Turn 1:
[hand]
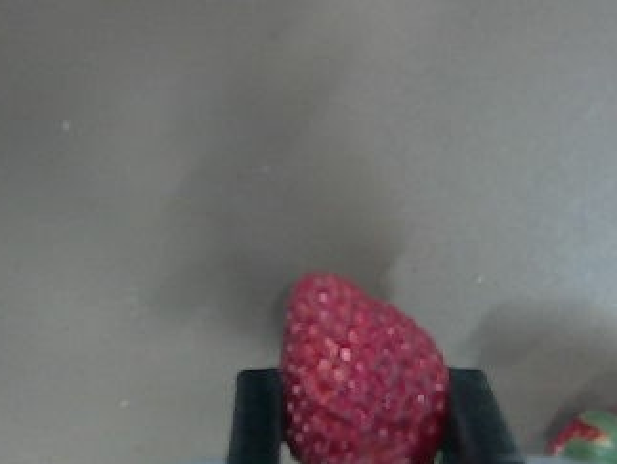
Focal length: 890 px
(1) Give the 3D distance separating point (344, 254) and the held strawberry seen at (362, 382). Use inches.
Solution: ~0.9 inches
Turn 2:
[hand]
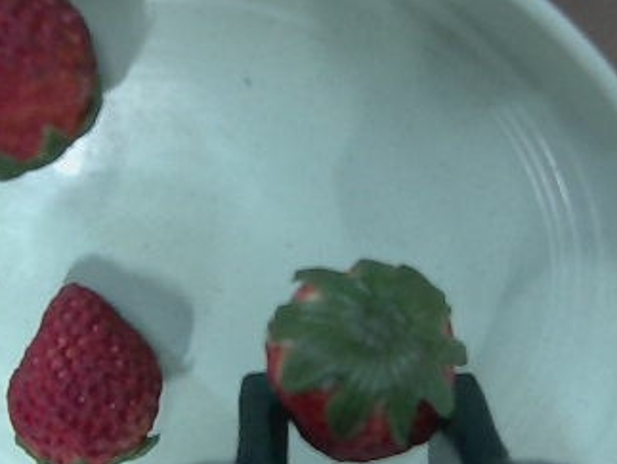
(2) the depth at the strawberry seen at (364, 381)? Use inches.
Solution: ~5.1 inches
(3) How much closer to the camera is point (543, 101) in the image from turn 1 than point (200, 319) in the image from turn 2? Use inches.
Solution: 1.9 inches
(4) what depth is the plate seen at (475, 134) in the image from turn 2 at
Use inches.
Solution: ~6.2 inches
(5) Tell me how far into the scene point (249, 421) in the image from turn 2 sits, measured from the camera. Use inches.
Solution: ~5.4 inches
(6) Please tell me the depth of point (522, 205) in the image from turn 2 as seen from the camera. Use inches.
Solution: ~6.5 inches
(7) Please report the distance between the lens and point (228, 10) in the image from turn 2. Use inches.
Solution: ~5.8 inches
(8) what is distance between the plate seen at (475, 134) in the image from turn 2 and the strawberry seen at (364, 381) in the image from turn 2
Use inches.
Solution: ~2.0 inches
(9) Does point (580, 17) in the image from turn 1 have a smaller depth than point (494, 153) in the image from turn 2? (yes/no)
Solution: yes
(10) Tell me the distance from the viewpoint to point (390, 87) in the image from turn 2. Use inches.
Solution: ~6.1 inches
